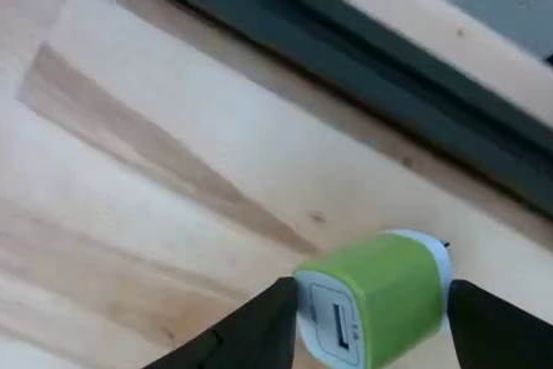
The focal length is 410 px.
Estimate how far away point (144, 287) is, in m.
0.123
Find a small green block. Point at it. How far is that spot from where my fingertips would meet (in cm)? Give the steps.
Where the fingertips would meet: at (377, 296), depth ≈ 10.9 cm
Small green block: at (373, 318), depth ≈ 9.4 cm
Forward = object depth - fingertip depth = 9.4 - 10.9 = -1.5 cm
Right of the fingertips ≈ -0.2 cm
Down from the fingertips ≈ 0.3 cm
Straight-line distance = sqrt(forward^2 + right^2 + down^2) = sqrt((-1.5)^2 + (-0.2)^2 + 0.3^2) = 1.5 cm
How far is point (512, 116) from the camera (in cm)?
11.3
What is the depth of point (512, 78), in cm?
12.6
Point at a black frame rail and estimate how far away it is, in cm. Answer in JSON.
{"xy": [461, 119], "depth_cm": 11.5}
